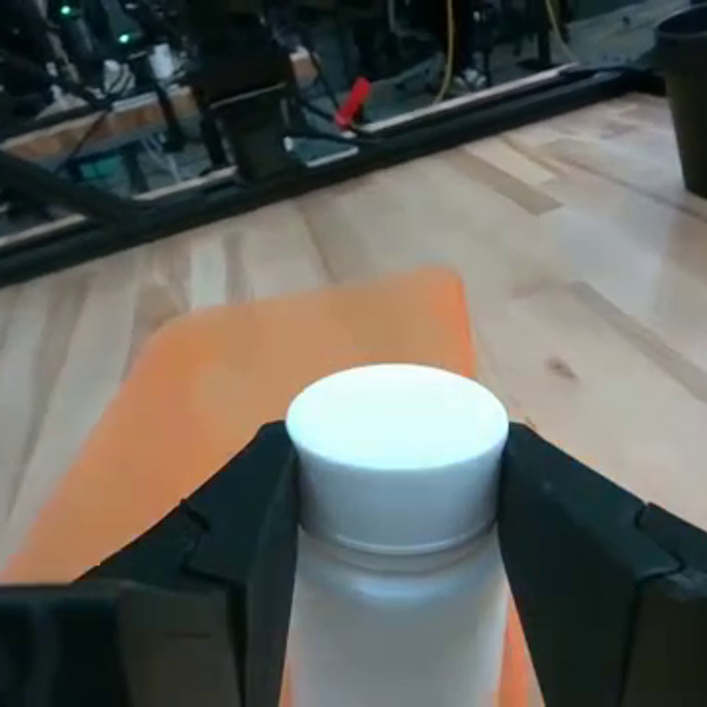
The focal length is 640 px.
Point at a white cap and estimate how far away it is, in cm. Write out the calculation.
Pixel: (397, 429)
Opposite edges: (299, 458), (499, 458)
Size in pixels = 499 − 299 = 200 px
Physical size ≈ 2.9 cm
Distance from the camera = focal length × physical size ÷ size in pixels = 640 × 2.9 ÷ 200 = 9.3 cm
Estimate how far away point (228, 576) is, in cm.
6.1
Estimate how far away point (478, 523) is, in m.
0.09
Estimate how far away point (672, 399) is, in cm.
25.8
